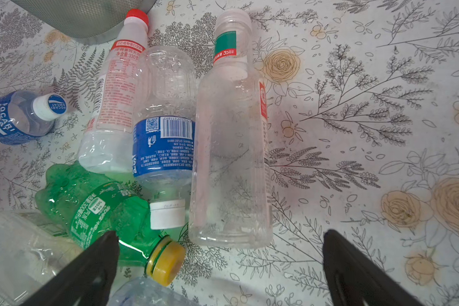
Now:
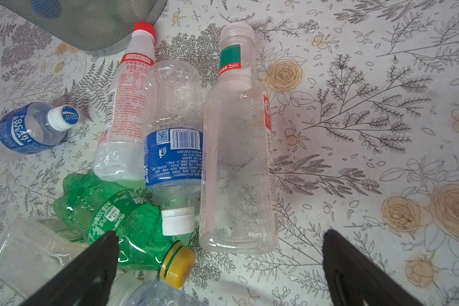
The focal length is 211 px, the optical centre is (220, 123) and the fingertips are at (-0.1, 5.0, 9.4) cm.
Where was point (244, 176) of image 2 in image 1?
[238, 169]
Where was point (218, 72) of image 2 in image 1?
[212, 61]
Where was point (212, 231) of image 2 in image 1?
[203, 225]
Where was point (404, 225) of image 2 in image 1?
[404, 220]
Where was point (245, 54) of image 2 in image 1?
[241, 42]
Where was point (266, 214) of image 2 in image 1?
[260, 209]
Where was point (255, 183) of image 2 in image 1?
[249, 176]
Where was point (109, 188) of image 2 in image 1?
[95, 179]
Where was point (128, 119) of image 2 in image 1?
[117, 107]
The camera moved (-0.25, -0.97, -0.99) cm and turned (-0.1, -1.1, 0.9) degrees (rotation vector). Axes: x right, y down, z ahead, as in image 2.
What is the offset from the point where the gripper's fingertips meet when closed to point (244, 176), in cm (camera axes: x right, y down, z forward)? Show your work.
Same point in image 1: (238, 169)
Lens distortion: small, but non-square pixels can throw off triangulation
Depth by eye: about 16.6 cm
Right of the camera: about 1.9 cm
Down from the camera: about 3.9 cm
Offset = (right, down, depth) - fingertips = (1.9, 3.9, 16.6) - (-0.1, 5.0, 9.4) = (2.0, -1.1, 7.2) cm
Between the fingers? no
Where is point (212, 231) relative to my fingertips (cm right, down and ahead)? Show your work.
Same point in image 1: (203, 225)
Lens distortion: small
With the camera's turn undone = (203, 225) rotated by (0.1, 1.1, -0.9) degrees = (209, 225)
Shift in y = 225 - 231 = -6 px, too small to triangulate
Depth by eye: about 16.0 cm
Right of the camera: about -0.6 cm
Down from the camera: about 7.7 cm
Offset = (right, down, depth) - fingertips = (-0.6, 7.7, 16.0) - (-0.1, 5.0, 9.4) = (-0.5, 2.7, 6.6) cm
Between the fingers? no
